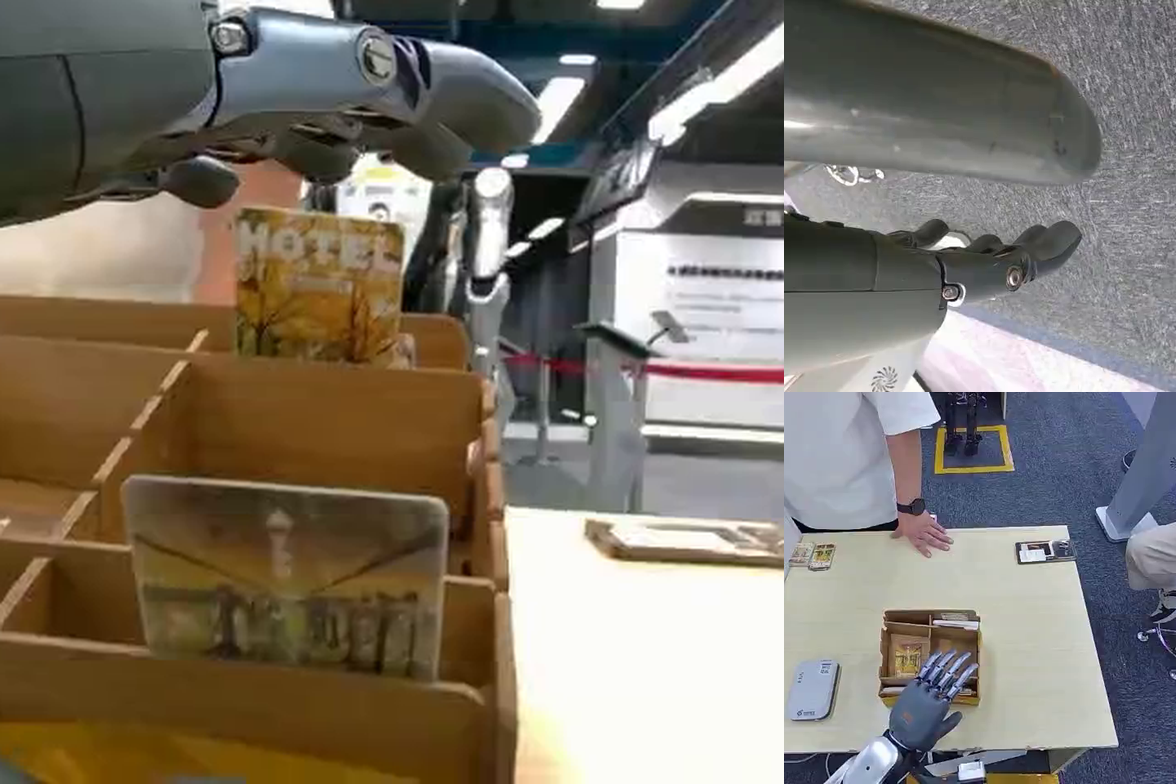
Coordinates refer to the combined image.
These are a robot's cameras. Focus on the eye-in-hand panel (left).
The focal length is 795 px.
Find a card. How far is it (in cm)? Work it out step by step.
Pixel: (288, 573)
Edges: (132, 560), (444, 590)
Apparent size = sqrt((444 - 132)**2 + (590 - 560)**2) = 313 px
Actual size ~ 5.4 cm
Distance from the camera = focal length * actual size / apparent size = 795 * 5.4 / 313 = 13.7 cm
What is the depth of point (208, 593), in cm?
13.8
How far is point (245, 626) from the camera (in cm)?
14.0
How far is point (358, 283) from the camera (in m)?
0.244
